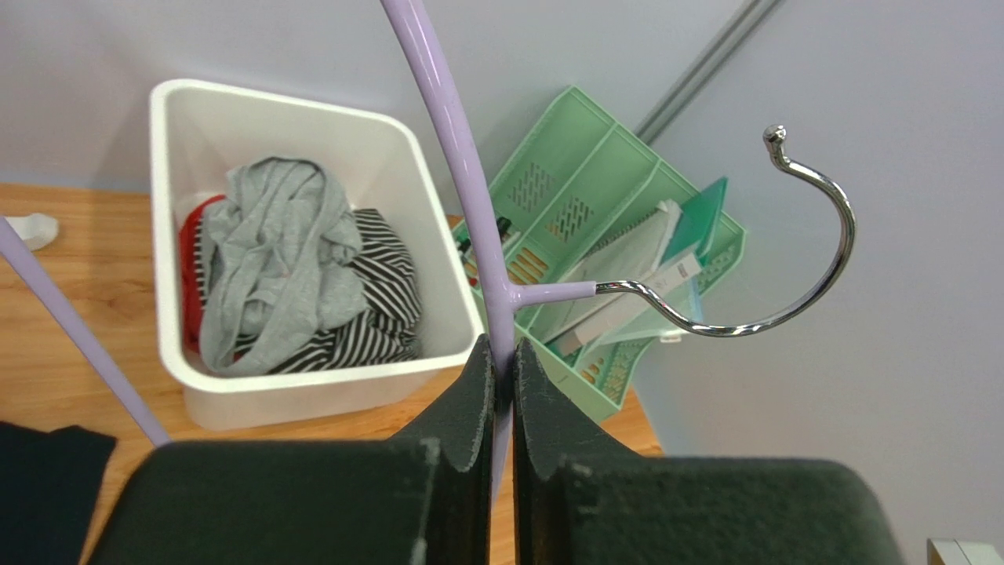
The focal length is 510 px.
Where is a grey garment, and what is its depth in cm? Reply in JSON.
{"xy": [280, 234], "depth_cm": 48.4}
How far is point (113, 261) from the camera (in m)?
0.544
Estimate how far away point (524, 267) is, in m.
0.865
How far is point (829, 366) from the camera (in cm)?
63.5
